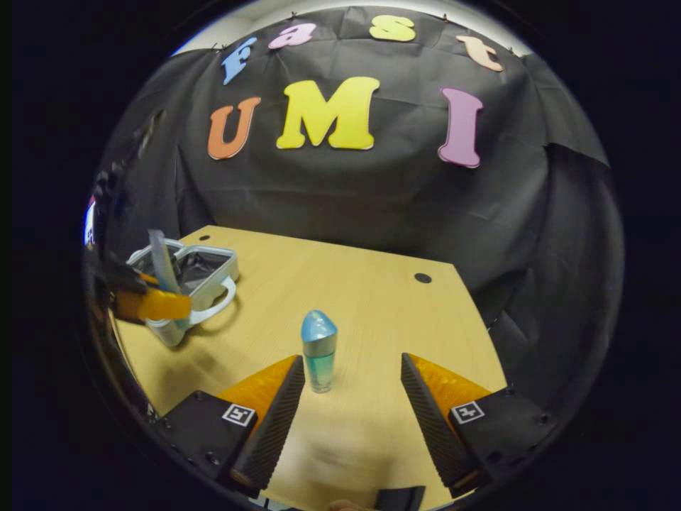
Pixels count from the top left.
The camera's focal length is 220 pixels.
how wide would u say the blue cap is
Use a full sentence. The physical width of the blue cap comes out to 4 cm.
